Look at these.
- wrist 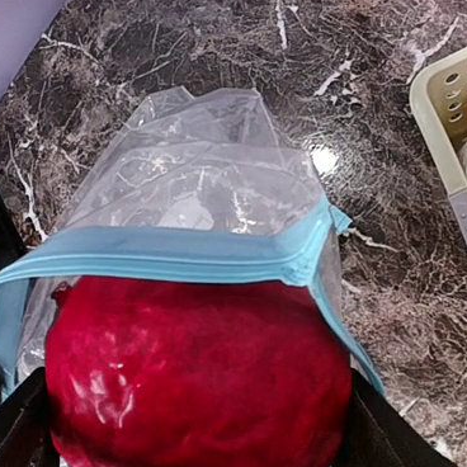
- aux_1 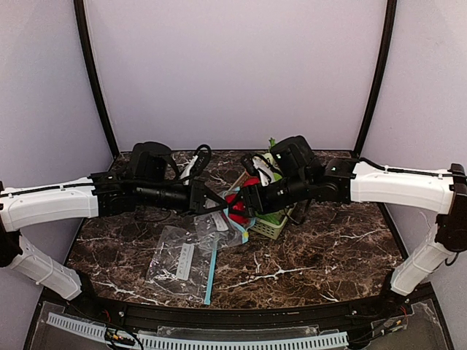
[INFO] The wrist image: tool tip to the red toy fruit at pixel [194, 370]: 3.2 cm
